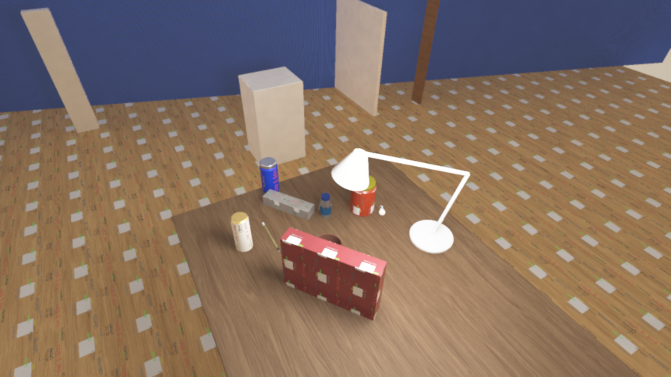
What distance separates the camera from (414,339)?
39.10 inches

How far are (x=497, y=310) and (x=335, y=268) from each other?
0.49m

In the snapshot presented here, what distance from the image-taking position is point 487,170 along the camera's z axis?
2.65m

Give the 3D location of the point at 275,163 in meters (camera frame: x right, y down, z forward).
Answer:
(-0.218, -0.091, 1.362)

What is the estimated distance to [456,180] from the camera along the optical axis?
8.395 feet

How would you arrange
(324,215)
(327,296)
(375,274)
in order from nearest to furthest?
(375,274), (327,296), (324,215)

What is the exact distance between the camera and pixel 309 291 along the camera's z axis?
3.549 ft

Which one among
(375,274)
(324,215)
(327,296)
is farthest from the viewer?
(324,215)

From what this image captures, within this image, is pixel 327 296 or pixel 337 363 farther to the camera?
pixel 327 296

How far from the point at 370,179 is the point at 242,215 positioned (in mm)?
446

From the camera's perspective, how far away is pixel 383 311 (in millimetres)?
1055

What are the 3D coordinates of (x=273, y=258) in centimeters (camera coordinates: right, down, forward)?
(-19.6, 22.2, 119.3)

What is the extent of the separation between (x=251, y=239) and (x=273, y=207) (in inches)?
7.50

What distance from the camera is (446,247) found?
48.14 inches

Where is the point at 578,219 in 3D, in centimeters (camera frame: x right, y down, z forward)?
(147.5, 18.9, 228.8)

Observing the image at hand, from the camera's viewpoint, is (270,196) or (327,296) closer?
(327,296)

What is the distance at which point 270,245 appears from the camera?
4.048ft

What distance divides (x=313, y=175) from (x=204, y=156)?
4.802 ft

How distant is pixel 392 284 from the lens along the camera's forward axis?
1.13 meters

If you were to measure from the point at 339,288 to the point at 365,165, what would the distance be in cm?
34.4

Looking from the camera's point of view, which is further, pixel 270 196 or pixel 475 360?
pixel 270 196

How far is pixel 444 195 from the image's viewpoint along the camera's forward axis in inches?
95.82

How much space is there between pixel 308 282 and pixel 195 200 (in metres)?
1.53
